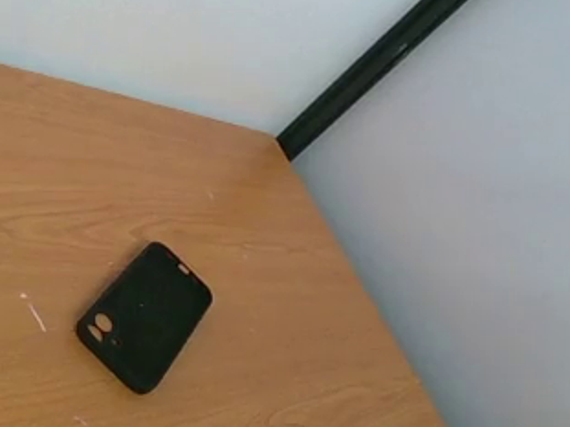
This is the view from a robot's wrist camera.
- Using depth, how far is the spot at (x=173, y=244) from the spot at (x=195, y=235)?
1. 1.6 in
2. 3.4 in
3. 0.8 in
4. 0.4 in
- 1
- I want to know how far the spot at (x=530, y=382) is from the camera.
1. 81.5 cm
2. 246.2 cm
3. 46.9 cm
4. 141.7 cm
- 1
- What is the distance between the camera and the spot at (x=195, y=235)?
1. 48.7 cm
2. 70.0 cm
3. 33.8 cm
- 2
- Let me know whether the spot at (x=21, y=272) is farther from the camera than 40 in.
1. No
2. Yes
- 1
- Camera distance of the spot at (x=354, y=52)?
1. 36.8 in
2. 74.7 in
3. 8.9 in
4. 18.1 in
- 1
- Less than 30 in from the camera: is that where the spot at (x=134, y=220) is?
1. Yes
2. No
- 1
